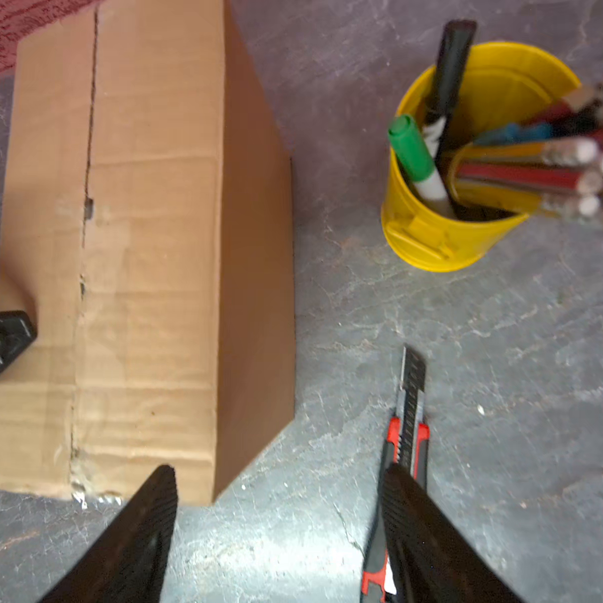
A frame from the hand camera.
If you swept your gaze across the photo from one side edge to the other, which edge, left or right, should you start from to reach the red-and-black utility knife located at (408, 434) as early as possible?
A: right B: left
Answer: A
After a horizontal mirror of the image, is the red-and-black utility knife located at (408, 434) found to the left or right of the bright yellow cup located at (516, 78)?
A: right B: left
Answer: A
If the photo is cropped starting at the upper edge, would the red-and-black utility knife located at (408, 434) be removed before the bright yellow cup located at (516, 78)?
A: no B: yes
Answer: A
